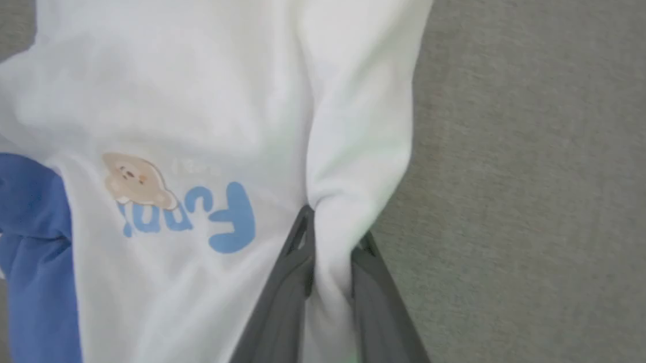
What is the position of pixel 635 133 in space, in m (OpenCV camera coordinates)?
(0.165, -0.026, 0.139)

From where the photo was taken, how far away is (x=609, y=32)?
0.148 m

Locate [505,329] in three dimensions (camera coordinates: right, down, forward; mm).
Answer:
(89, 72, 130)

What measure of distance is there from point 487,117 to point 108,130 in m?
0.182

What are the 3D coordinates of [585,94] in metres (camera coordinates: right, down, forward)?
(0.138, -0.046, 0.144)

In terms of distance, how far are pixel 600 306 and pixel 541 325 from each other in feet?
0.103

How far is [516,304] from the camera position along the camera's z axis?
13.1 cm

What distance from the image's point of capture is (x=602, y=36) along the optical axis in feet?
0.486

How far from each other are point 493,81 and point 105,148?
0.191 meters

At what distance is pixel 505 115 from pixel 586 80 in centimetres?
5.0

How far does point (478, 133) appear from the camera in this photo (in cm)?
14.4

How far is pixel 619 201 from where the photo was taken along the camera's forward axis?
13.5 cm

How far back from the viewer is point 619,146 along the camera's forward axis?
0.139m

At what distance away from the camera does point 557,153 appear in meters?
0.140

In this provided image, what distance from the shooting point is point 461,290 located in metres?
0.134

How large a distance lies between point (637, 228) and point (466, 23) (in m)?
0.139

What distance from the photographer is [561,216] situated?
136mm

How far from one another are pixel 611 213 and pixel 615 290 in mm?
39
